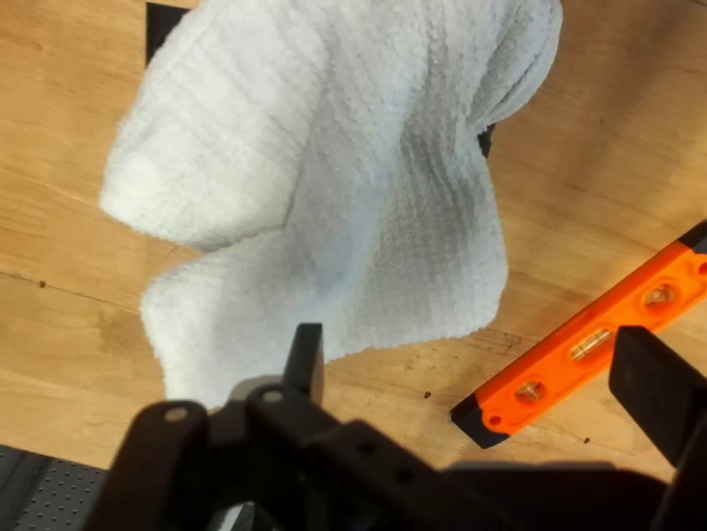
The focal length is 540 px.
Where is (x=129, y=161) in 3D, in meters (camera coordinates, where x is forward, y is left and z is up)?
(0.192, 0.078, 0.036)

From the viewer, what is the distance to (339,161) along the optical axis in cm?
16.8

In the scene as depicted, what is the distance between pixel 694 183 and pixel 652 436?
0.915ft

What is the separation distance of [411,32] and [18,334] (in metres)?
0.37

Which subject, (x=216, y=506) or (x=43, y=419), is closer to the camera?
(x=216, y=506)

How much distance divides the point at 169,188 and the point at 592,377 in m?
0.33

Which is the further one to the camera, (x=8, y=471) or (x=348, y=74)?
(x=8, y=471)

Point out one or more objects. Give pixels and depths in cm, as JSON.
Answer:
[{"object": "cloth", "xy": [366, 184], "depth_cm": 17.4}]

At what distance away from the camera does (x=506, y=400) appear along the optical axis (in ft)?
1.30

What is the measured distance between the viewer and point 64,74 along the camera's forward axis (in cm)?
32.7

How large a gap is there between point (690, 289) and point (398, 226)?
270 mm

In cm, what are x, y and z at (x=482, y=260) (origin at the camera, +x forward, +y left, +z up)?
(20.4, -4.9, 0.2)

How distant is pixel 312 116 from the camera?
17.7 centimetres

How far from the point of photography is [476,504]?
75 millimetres

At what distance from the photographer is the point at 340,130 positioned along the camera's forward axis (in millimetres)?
164

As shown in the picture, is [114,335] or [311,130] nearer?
[311,130]

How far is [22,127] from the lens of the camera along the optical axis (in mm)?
339

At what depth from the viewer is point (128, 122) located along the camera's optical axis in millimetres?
192
